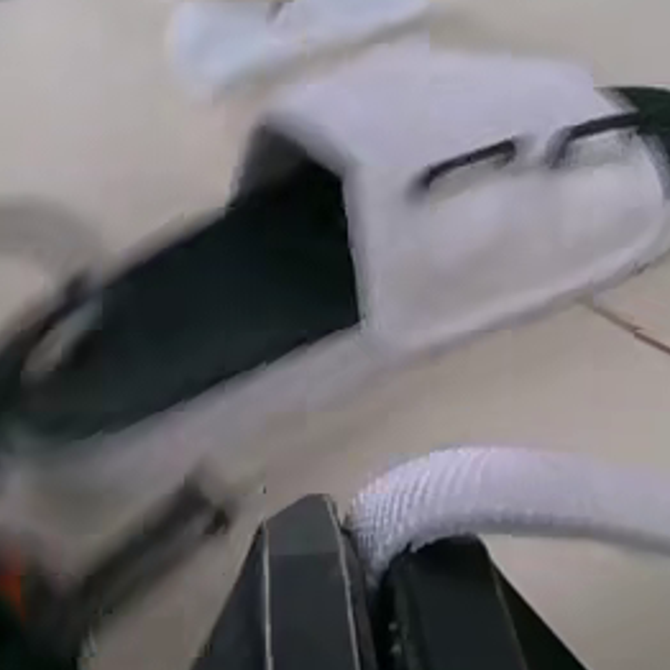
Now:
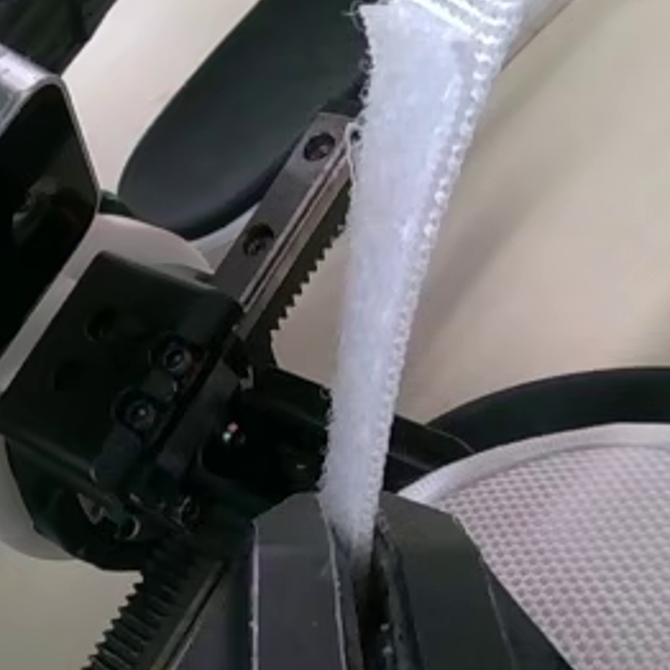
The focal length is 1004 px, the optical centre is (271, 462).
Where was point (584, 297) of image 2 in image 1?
out of view
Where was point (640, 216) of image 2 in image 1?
hidden
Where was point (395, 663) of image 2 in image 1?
on the gripper
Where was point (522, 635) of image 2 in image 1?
on the gripper
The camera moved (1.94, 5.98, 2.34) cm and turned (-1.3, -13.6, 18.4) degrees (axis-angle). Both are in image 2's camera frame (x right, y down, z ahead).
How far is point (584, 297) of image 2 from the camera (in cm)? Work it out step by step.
Match in image 1: out of view, so can't triangulate
Estimated depth: about 19.3 cm
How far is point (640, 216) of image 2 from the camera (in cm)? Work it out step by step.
Match in image 1: hidden, so can't triangulate
Estimated depth: about 19.6 cm
